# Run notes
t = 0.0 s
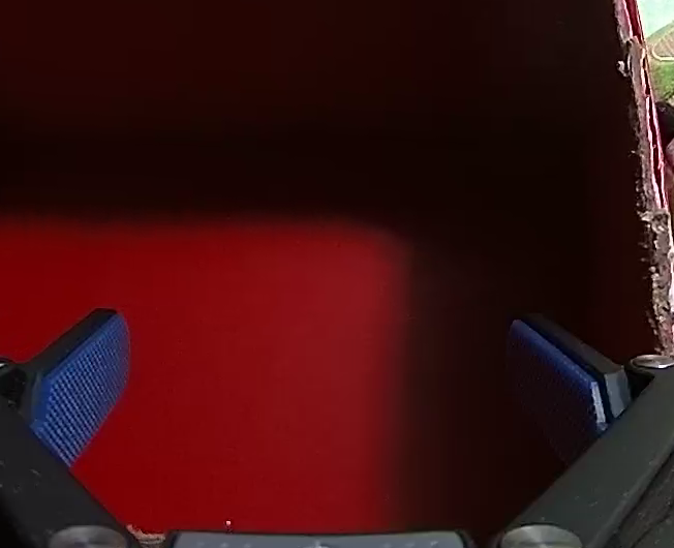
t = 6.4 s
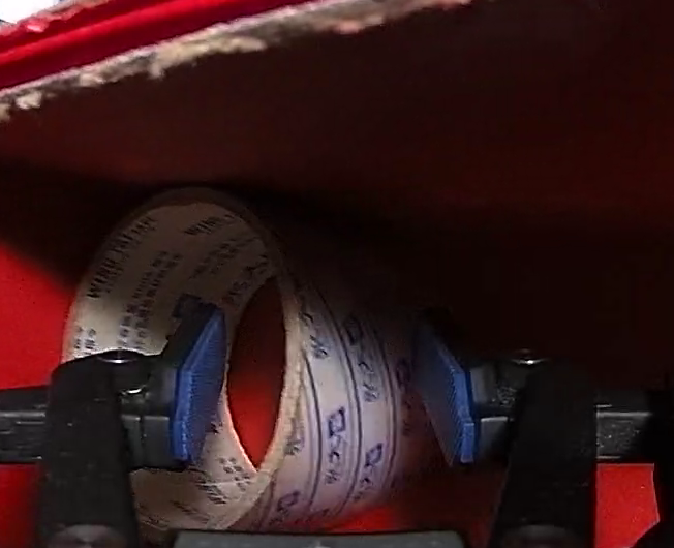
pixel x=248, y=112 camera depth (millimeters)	95
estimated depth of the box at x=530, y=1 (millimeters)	57
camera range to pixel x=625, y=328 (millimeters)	166
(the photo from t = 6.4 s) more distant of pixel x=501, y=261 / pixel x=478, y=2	pixel x=501, y=261
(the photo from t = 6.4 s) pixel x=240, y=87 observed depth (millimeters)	86
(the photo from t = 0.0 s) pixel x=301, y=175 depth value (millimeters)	326
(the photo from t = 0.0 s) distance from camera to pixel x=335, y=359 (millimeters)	291
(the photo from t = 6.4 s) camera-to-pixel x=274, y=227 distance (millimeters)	156
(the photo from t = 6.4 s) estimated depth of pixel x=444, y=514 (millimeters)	188
